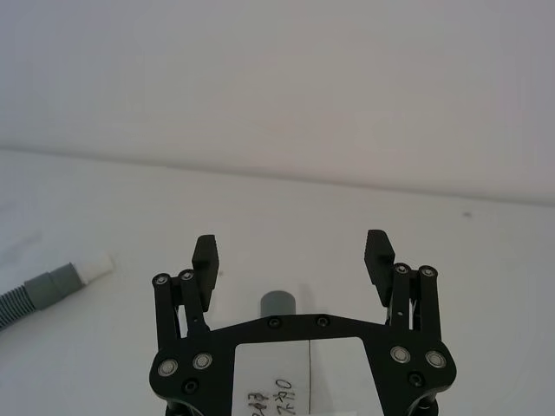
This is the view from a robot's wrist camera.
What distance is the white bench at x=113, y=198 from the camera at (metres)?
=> 0.366
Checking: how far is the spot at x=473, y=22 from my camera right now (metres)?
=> 0.286
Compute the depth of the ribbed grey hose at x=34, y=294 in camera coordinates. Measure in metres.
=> 0.258
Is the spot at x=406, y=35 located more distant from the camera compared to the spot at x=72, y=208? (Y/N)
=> N
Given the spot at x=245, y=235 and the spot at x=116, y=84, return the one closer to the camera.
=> spot at x=245, y=235
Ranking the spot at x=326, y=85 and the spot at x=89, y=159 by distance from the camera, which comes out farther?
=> spot at x=89, y=159
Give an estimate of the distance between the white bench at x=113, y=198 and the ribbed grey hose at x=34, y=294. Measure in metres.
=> 0.132
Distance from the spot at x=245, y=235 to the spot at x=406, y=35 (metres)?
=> 0.231
